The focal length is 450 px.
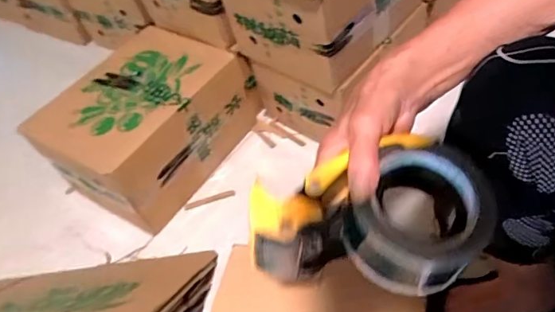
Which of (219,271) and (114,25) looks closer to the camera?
(219,271)

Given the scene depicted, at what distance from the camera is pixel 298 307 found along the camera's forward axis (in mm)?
375

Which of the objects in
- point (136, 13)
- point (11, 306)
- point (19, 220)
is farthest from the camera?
point (136, 13)

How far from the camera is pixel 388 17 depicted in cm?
73.5

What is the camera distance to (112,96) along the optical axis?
2.585 ft

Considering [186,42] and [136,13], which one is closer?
[186,42]

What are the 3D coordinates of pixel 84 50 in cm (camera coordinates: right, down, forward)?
(-46.6, -26.7, 121.0)

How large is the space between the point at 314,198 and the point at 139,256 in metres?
0.565

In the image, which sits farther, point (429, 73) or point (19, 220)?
point (19, 220)

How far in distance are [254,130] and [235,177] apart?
11.3 centimetres

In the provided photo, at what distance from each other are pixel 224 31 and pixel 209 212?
32.0cm

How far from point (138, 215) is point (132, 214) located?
1.2 centimetres

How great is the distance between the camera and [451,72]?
1.200 ft

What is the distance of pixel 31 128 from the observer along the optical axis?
777 mm

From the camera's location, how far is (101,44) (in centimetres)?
117.7

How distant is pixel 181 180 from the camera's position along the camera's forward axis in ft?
2.721

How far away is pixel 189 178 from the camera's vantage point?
2.760 feet

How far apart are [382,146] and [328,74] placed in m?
0.365

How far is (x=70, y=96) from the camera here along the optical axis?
0.810 m

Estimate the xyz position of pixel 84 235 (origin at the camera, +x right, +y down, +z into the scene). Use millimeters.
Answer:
(-321, 132, 861)

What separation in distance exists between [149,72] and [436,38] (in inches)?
22.72

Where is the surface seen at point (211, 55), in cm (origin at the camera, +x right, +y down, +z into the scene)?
(-11.2, -18.1, 82.3)

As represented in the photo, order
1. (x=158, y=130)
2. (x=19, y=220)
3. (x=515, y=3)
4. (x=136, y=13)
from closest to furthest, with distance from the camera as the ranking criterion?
(x=515, y=3) < (x=158, y=130) < (x=19, y=220) < (x=136, y=13)
